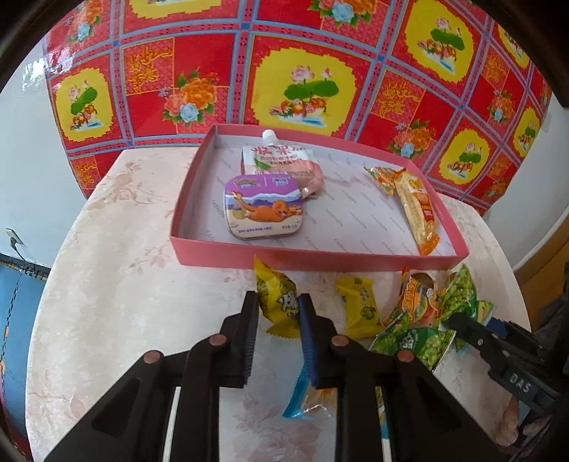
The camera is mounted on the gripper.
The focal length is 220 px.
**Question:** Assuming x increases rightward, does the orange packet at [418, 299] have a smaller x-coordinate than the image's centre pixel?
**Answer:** no

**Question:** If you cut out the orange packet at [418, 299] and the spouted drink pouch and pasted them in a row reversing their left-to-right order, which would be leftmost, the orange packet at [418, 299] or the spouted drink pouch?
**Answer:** the orange packet

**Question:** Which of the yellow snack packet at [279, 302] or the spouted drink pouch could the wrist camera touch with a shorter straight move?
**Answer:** the yellow snack packet

